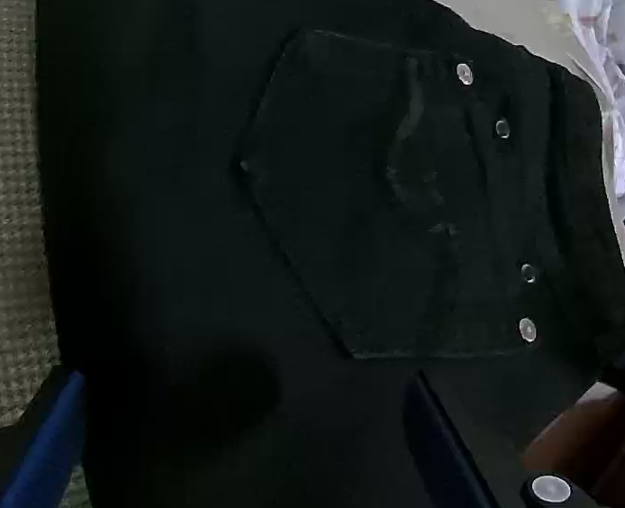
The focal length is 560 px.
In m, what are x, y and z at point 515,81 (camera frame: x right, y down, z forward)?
(0.099, -0.081, 0.245)

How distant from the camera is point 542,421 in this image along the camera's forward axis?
0.217 m

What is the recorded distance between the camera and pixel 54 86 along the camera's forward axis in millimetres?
131

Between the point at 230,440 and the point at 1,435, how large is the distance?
61 mm

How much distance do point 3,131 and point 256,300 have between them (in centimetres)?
8.5

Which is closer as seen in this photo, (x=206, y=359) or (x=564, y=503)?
(x=564, y=503)

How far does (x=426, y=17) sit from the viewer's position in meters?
0.214

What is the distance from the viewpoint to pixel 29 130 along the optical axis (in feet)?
0.461

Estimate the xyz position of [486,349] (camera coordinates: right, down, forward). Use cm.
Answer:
(6.6, 3.6, 20.1)

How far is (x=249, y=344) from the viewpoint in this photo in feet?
0.455

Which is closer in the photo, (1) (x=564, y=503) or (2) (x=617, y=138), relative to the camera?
(1) (x=564, y=503)

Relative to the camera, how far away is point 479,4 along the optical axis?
0.434 metres

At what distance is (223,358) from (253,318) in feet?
0.046

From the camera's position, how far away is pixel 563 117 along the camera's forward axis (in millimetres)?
264

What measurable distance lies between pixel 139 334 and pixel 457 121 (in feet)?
0.511

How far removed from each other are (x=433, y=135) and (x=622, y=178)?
33.94 inches

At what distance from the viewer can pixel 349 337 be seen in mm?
160

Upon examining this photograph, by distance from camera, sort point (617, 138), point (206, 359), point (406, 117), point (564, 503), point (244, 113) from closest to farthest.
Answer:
point (564, 503), point (206, 359), point (244, 113), point (406, 117), point (617, 138)

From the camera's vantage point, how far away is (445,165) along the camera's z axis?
8.16 inches

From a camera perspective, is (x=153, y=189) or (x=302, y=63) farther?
(x=302, y=63)

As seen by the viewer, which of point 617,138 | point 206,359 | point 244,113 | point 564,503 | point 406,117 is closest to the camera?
point 564,503

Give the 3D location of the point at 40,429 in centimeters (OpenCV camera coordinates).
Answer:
(-4.7, 3.1, 8.6)

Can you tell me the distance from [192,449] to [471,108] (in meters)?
0.176
